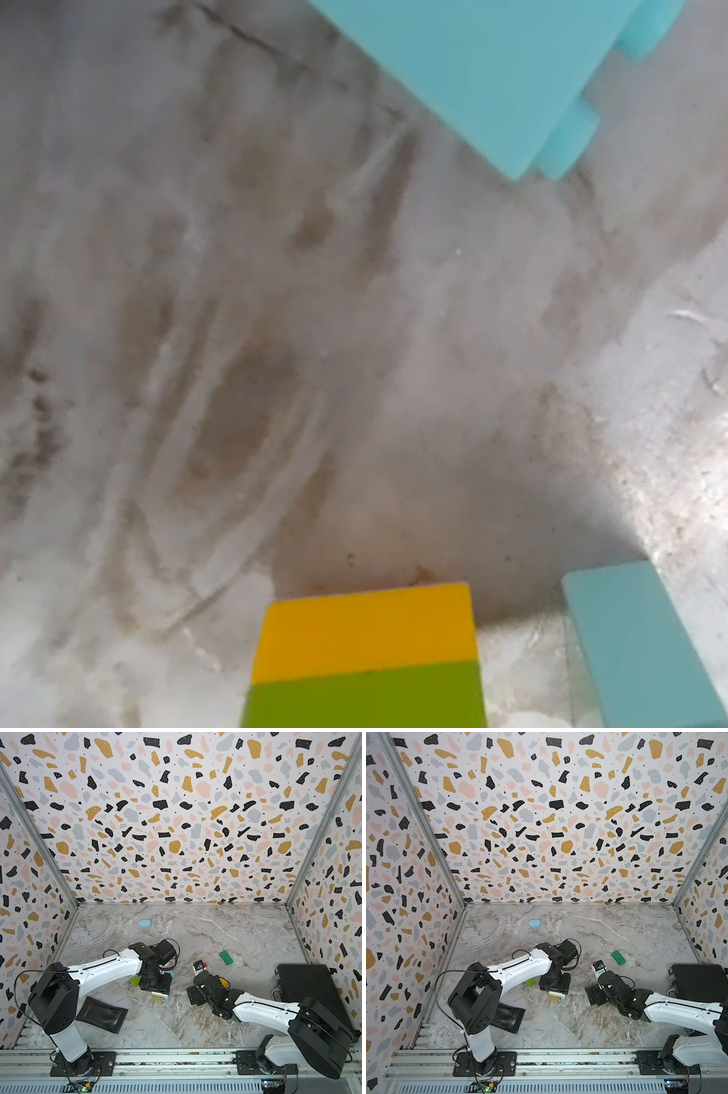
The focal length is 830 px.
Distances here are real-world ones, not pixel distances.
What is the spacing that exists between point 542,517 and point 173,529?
57 millimetres

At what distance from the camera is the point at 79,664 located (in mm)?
139

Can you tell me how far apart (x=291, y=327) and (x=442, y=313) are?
0.84 inches

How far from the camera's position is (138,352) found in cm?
12.5

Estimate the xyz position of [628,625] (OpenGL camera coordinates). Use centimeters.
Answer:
(3.9, -3.6, -11.4)

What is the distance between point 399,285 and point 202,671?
0.068 meters

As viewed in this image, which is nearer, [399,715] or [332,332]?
[399,715]

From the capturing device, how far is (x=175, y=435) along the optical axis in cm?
12.8

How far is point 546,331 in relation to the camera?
12.0 centimetres

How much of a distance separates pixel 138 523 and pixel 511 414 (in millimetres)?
59

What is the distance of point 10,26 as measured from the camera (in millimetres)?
115

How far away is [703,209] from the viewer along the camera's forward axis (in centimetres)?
11.4

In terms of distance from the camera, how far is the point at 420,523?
129 mm

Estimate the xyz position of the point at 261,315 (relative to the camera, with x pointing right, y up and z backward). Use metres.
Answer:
(-0.013, 0.005, -0.122)

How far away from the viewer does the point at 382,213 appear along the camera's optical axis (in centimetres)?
11.7

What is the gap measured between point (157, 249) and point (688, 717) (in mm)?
91

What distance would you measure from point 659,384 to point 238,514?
67 mm

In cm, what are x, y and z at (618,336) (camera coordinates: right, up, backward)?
(3.8, 0.3, -11.9)

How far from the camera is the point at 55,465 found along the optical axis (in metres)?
0.130
